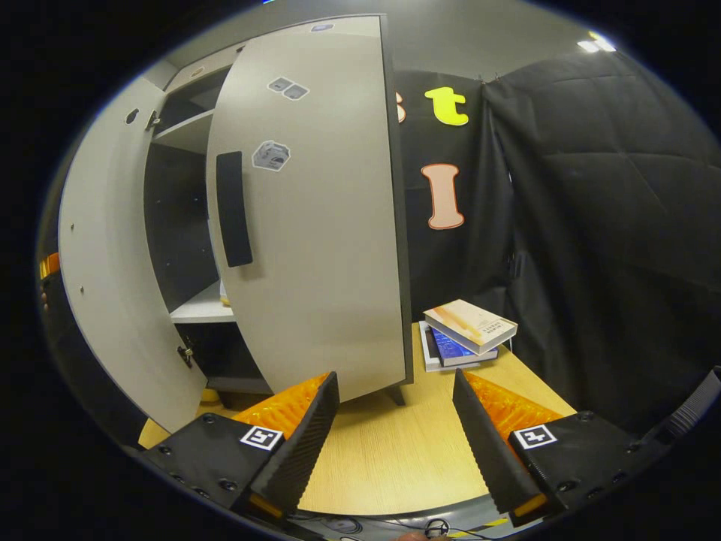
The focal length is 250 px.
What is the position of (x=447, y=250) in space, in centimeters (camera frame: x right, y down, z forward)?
(35.1, -9.4, 92.4)

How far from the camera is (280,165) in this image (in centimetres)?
26.9

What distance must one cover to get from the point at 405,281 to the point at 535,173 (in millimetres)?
768

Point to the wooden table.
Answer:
[395,458]

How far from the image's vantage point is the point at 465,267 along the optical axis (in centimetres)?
96.9

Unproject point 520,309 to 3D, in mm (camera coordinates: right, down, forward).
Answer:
(682, 190, 851)

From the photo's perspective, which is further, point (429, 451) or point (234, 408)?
point (234, 408)

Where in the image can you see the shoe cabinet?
[181,143]

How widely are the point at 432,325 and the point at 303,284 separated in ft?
1.766

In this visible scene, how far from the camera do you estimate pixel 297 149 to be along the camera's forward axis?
0.881 feet

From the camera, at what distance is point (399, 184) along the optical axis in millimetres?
322

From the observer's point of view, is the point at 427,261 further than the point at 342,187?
Yes

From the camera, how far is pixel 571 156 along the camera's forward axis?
440 mm

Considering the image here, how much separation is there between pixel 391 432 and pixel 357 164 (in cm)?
57.4

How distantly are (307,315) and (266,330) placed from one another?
2.73 inches

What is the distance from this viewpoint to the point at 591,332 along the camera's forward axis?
19.25 inches

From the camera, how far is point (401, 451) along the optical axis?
34.2cm

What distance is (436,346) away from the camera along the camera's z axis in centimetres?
65.3

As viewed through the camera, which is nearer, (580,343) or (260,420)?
(260,420)
